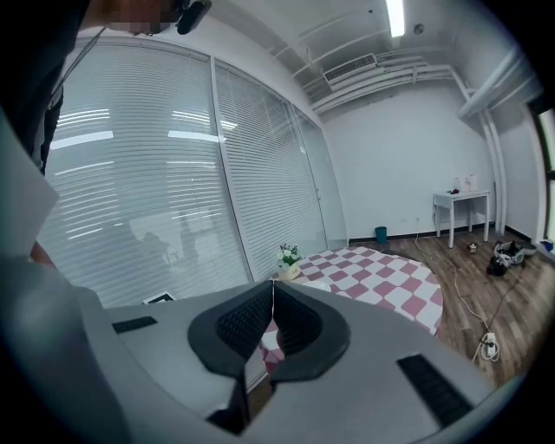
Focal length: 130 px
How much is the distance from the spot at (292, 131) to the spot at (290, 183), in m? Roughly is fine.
Around 0.67 meters.
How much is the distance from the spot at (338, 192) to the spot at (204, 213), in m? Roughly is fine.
Around 2.27 meters.
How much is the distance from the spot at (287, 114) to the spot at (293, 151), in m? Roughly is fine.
Around 0.53 meters.
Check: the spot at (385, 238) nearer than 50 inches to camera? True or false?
False
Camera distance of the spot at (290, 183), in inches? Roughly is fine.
Looks like 43 inches.
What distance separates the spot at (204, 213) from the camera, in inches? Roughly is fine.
About 21 inches.
